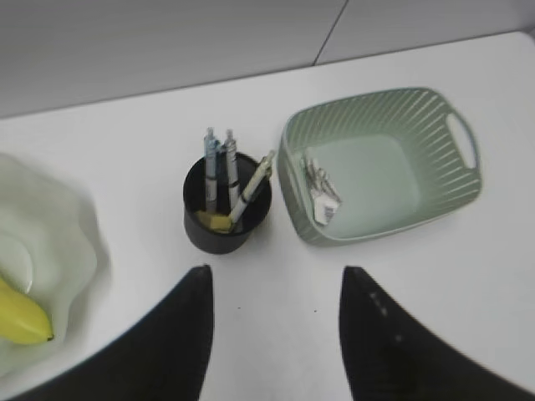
Q: How far should the hand move laterally to line up with the pen holder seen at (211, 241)?
A: Left by 2.3 inches.
